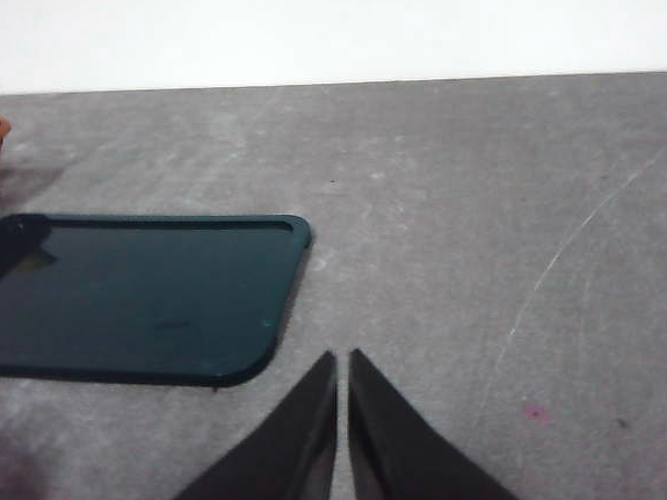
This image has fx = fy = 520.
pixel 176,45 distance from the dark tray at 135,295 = 46.9 cm
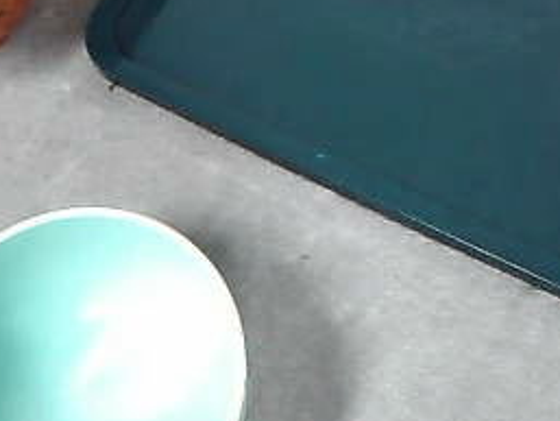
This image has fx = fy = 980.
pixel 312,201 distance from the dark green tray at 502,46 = 9.3 cm
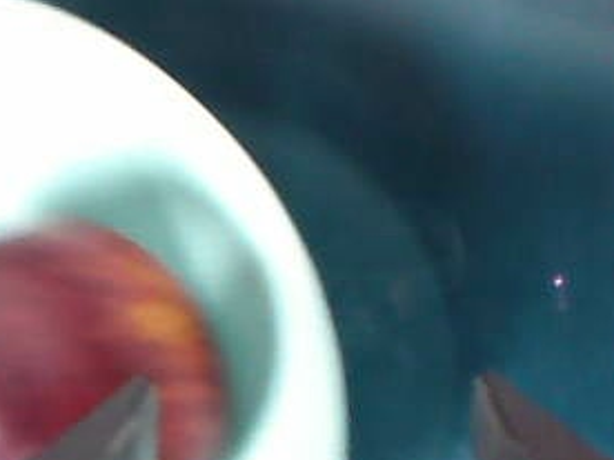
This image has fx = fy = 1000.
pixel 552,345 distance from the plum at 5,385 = 9.6 cm
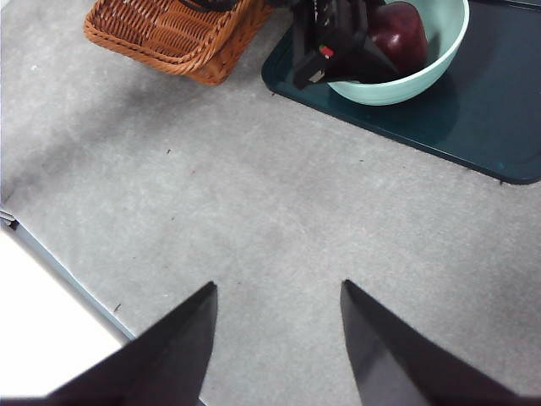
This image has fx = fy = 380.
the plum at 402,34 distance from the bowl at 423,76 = 3.9 cm
